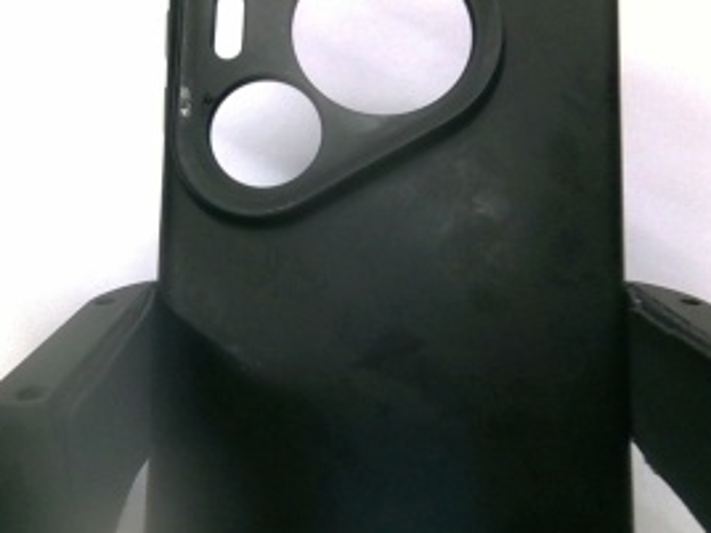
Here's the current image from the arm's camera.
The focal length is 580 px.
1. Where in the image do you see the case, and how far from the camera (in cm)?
(393,224), 7.7 centimetres
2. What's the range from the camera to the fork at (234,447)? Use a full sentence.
No fork in view, so I can't say.
